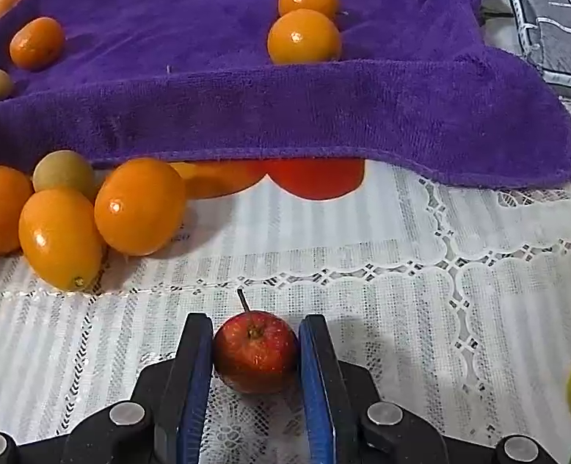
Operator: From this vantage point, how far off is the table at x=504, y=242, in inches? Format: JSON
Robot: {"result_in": 6}
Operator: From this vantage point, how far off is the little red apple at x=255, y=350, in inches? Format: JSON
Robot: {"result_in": 4}
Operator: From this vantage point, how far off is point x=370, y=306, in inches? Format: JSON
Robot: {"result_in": 5}
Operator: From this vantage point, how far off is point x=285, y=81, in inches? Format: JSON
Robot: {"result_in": 6}
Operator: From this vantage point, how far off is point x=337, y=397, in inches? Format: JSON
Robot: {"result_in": 3}
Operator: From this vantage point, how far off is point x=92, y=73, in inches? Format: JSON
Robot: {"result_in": 10}
